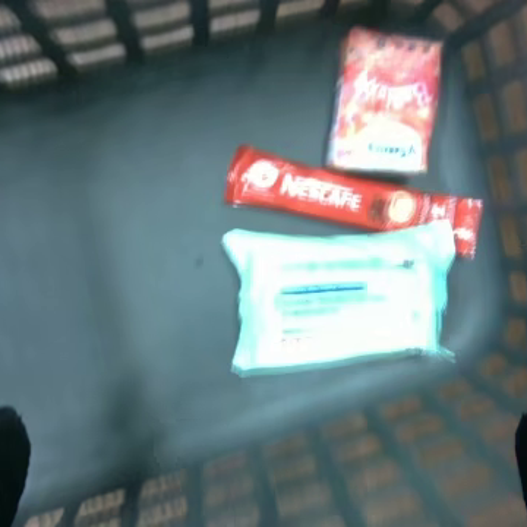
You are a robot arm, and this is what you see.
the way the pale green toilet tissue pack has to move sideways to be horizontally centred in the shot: left.
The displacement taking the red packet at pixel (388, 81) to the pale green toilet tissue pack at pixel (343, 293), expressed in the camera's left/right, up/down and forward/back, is 0.9 in left, 4.7 in down and 0.8 in forward.
